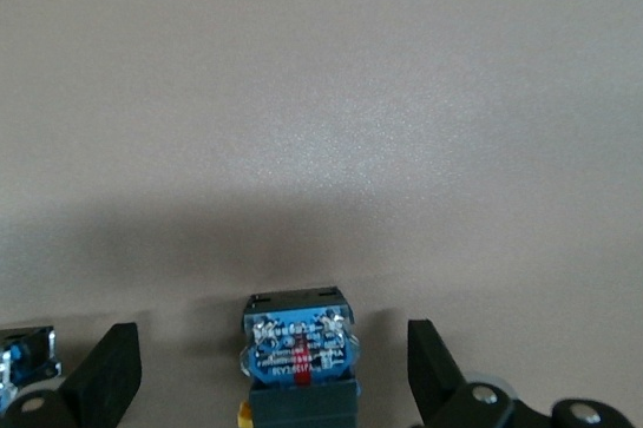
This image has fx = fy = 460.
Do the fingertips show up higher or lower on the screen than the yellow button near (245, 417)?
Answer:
Higher
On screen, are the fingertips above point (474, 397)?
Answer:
Yes
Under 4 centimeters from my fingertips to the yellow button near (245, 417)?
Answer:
Yes
